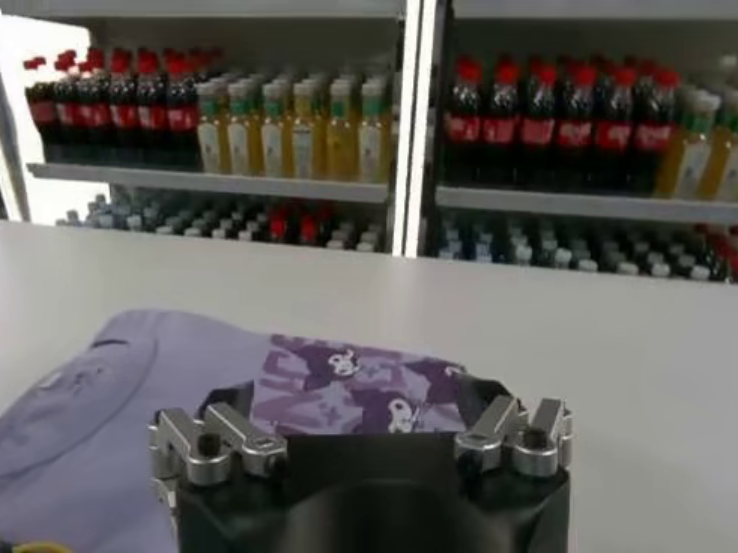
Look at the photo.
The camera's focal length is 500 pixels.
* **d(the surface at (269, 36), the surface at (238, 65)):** 4.6 inches.
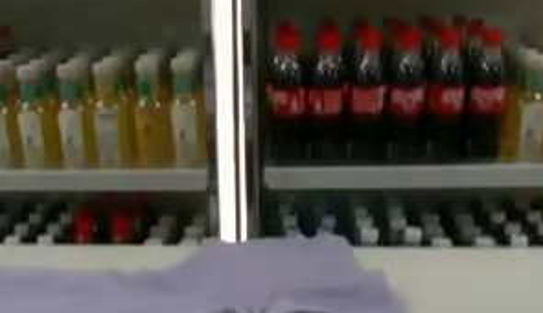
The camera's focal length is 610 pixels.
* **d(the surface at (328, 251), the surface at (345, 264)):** 1.2 inches.
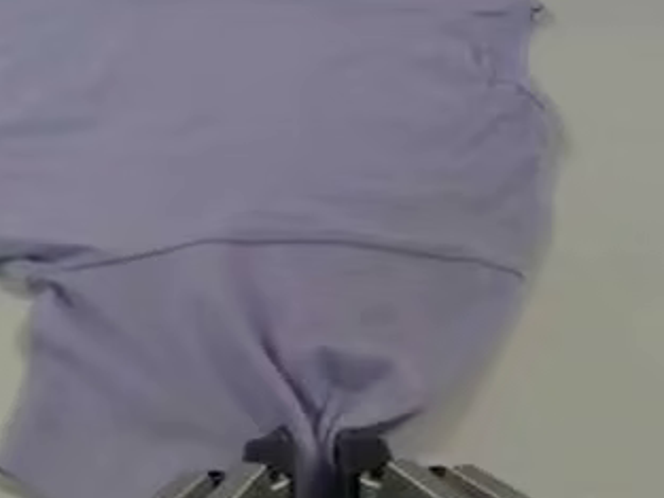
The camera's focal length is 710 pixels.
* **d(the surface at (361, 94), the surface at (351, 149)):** 1.9 inches.
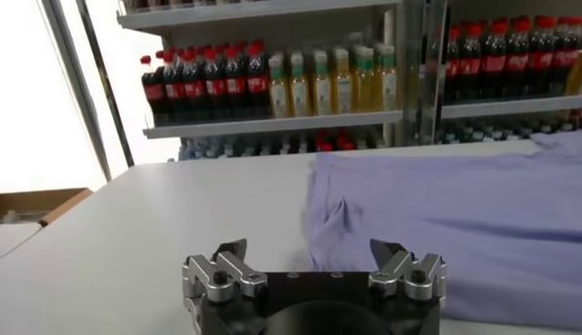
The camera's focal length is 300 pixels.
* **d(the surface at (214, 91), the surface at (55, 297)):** 33.0 inches.
